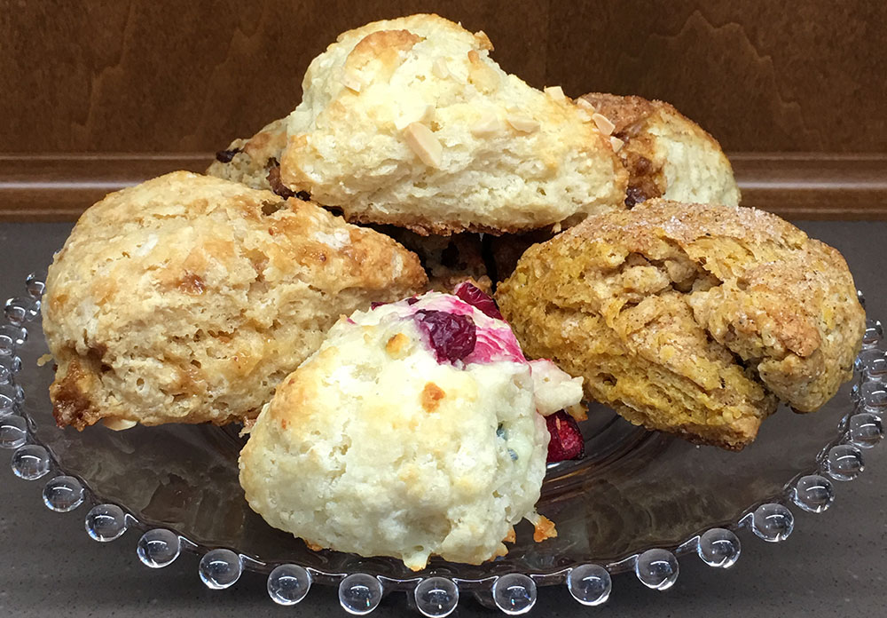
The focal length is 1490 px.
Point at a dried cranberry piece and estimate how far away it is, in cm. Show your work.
Pixel: (448, 334)
Endpoints: (418, 311), (473, 351)
Apparent size = √((473 - 418)² + (351 - 311)²) = 68 px
True size ≈ 1.7 cm
Distance = focal length · true size / apparent size = 1490 · 1.7 / 68 = 37.2 cm
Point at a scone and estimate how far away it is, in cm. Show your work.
Pixel: (203, 300)
Endpoints: (49, 343), (397, 244)
Apparent size = √((397 - 49)² + (343 - 244)²) = 362 px
True size ≈ 9.6 cm
Distance = focal length · true size / apparent size = 1490 · 9.6 / 362 = 39.5 cm
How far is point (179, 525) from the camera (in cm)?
36.6
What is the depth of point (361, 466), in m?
0.350
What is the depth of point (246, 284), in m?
0.395
